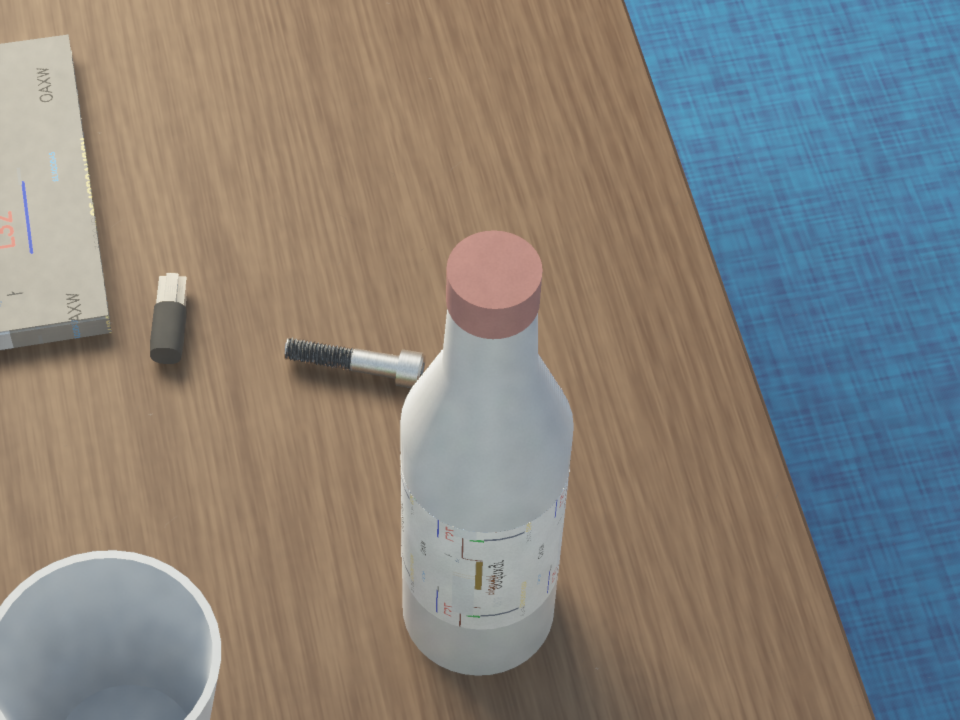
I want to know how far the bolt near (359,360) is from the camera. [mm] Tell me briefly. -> Estimated at 970 millimetres.
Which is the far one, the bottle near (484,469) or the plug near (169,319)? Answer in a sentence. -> The plug is further.
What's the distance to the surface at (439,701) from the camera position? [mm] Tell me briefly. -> Depth: 900 millimetres.
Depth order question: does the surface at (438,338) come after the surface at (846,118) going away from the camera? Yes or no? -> no
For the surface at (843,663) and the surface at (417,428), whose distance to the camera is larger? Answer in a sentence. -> The farther one is the surface at (843,663).
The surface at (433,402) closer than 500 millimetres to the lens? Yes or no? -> no
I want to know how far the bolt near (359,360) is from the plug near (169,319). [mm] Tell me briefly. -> Around 82 millimetres, point to point.
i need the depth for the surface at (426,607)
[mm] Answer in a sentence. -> The depth is 875 millimetres.
